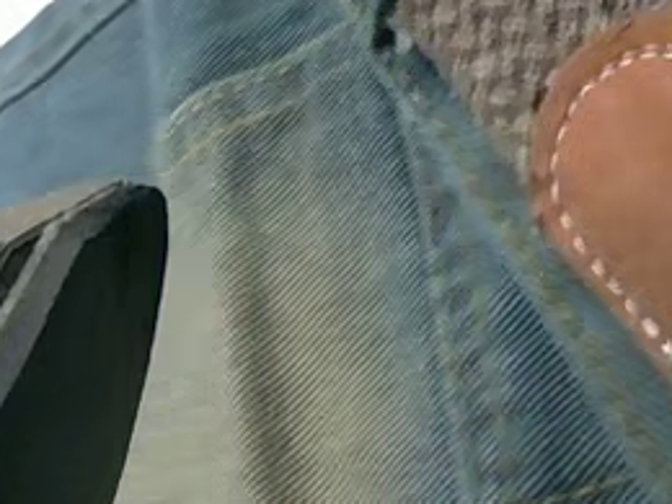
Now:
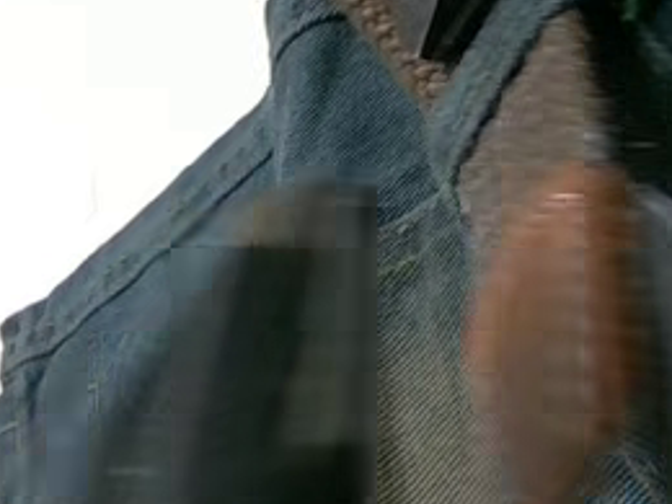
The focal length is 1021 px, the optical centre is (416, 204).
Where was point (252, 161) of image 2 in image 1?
[117, 0]
